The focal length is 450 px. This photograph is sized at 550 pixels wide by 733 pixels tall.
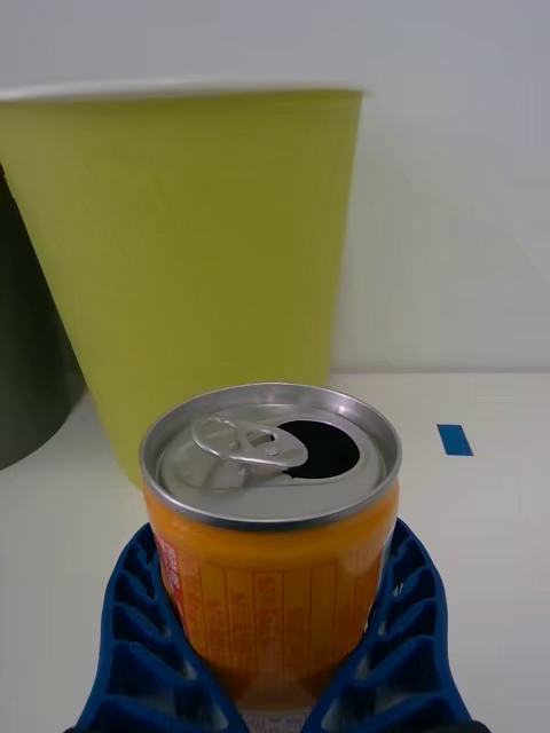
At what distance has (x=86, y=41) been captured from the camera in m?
0.325

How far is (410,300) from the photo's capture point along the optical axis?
0.404m

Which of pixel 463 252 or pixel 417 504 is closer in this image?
pixel 417 504

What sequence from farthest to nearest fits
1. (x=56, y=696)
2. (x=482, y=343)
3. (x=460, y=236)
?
(x=482, y=343) > (x=460, y=236) > (x=56, y=696)

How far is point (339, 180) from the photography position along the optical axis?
0.229 m

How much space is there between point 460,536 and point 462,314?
0.218m

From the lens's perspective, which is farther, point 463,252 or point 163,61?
point 463,252

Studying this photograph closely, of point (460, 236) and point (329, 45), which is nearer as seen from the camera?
point (329, 45)

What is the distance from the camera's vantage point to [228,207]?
19.1cm

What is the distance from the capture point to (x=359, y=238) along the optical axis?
1.245 feet

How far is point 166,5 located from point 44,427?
320mm

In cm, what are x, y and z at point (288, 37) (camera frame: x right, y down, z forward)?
(1.3, -23.4, 31.2)

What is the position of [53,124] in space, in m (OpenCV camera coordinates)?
(-0.083, -0.094, 0.170)

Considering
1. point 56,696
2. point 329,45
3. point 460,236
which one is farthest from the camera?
point 460,236

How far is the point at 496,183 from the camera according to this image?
349 mm

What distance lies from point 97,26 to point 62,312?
0.749ft

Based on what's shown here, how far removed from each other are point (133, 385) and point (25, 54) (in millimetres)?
283

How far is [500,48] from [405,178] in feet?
0.324

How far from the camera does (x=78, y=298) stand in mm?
224

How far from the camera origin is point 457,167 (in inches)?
13.61

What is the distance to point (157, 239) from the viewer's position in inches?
7.65

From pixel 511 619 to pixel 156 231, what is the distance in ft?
0.803

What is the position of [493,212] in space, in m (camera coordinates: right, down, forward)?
(0.180, -0.127, 0.361)
